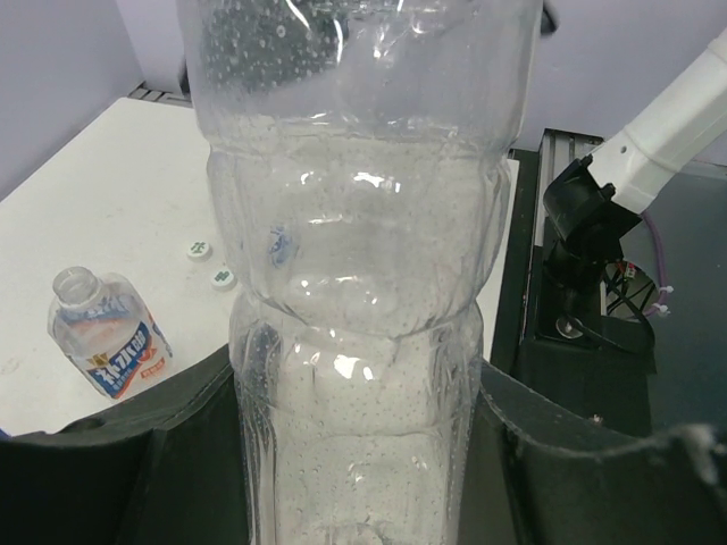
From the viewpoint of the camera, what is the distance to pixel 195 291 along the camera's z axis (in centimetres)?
58.8

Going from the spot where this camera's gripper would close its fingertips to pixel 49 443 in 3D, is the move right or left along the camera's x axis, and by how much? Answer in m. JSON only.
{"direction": "left", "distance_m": 0.029}

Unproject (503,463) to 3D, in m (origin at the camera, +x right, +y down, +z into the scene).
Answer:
(0.022, 0.030, 0.076)

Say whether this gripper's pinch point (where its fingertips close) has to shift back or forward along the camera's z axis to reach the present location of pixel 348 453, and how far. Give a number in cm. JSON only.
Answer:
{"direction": "back", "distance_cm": 4.8}

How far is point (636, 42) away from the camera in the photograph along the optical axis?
0.65 m

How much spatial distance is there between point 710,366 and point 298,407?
0.57 metres

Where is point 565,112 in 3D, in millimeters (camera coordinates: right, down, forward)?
(311, -246, 751)

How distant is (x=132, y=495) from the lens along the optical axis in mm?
63

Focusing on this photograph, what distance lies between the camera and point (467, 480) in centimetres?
10.3

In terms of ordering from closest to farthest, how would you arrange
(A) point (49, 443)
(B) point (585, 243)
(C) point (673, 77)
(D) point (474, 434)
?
(A) point (49, 443) < (D) point (474, 434) < (B) point (585, 243) < (C) point (673, 77)

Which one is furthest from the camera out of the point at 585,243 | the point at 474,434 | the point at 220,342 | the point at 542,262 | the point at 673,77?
the point at 673,77

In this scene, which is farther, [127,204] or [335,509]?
[127,204]

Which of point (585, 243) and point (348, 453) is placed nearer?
point (348, 453)

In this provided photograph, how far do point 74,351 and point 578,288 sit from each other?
0.51 m

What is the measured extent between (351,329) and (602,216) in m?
0.44

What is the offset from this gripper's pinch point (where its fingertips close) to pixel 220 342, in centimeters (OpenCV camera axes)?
(-15.4, 5.8, 39.2)

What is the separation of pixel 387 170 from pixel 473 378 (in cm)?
4.6

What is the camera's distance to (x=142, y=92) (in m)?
0.92

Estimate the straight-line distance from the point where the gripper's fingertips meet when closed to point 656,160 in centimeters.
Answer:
40.3

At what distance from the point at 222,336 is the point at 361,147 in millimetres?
486

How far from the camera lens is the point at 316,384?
3.89 inches

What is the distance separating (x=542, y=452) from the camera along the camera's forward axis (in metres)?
0.06

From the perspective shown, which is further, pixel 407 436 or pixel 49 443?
pixel 407 436

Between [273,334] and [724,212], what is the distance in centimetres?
77.0

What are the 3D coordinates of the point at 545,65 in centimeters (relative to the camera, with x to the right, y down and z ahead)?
(26.5, -30.1, 70.8)

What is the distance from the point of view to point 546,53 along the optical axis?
696mm

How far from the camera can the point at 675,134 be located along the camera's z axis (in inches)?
16.20
